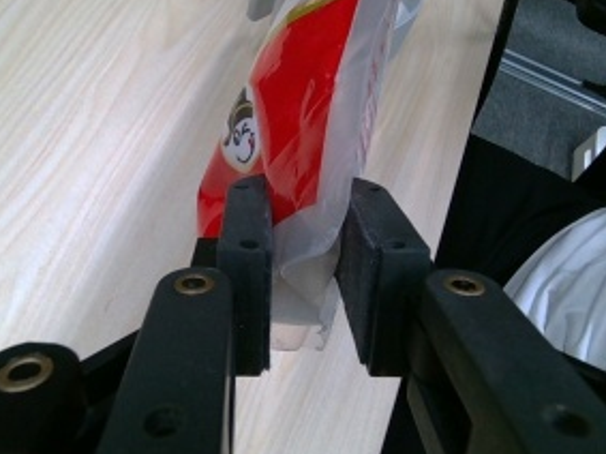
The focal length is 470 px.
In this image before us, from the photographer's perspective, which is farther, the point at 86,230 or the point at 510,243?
the point at 510,243

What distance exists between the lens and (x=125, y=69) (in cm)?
33.5

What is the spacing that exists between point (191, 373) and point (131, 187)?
26.9 cm

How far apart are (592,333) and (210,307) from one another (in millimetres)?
358

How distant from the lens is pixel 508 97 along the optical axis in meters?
1.246

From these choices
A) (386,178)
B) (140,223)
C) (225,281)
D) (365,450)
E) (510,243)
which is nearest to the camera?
(225,281)

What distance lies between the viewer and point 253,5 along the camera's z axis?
1.086ft

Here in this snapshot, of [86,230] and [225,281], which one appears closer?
[225,281]

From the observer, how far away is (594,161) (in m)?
0.529

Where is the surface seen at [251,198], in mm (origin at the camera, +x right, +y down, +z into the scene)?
(-12, -6, 102)

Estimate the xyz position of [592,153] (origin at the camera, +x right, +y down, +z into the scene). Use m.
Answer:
(0.675, -0.174, 1.124)

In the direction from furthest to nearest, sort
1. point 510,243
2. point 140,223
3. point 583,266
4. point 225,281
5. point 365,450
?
point 510,243, point 583,266, point 140,223, point 365,450, point 225,281

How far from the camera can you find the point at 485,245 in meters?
0.423

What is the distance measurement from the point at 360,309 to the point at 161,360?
4.3 cm

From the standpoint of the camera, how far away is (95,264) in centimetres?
27.9

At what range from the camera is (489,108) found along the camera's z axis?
1.217 metres

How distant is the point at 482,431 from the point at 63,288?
26.9cm

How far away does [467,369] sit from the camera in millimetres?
61

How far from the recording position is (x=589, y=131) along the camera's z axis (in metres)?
1.259

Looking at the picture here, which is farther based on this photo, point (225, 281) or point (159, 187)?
point (159, 187)

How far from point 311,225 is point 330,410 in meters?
0.206

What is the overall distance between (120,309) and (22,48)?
21.2cm

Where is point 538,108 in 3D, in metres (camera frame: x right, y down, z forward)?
(0.618, -0.314, 1.254)
